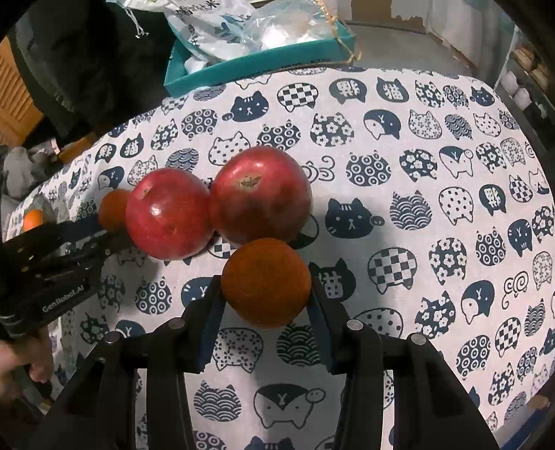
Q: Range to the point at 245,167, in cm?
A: 13 cm
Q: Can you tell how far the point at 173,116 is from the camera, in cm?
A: 21 cm
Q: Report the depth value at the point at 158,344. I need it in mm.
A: 59 mm
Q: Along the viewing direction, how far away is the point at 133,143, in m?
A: 0.22 m
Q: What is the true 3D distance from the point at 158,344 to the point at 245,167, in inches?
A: 4 in
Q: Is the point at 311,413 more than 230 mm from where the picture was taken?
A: No
